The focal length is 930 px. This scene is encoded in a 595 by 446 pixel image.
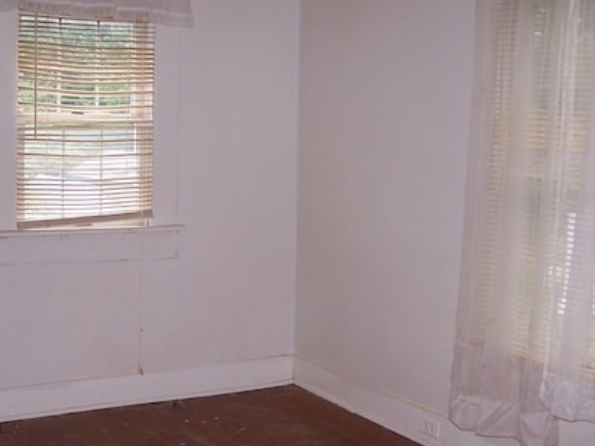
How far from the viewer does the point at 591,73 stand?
3546 mm

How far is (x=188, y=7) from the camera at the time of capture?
5.01 meters

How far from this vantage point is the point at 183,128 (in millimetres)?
5071

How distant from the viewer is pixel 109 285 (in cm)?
494

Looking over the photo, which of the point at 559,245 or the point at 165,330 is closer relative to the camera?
the point at 559,245

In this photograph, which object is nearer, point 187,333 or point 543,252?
point 543,252

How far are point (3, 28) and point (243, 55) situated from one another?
1350mm

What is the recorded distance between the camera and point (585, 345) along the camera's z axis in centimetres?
359

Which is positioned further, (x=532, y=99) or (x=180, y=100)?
(x=180, y=100)

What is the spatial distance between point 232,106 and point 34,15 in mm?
1203

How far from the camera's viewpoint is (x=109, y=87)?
15.8 feet

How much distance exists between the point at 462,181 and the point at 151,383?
2.06m

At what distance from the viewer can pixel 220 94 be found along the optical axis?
17.0 ft

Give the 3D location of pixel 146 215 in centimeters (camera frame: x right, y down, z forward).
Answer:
(-81, -4, 500)

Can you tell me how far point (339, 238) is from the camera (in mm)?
5178

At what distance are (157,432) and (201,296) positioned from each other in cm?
88

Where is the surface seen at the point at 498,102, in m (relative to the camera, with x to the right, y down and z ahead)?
(0.85, -0.51, 3.96)

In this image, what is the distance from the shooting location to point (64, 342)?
4.84 metres

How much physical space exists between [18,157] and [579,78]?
2666 mm

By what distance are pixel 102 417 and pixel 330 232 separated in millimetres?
1601

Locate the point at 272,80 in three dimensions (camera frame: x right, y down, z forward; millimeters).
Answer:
(-142, -818, 5360)
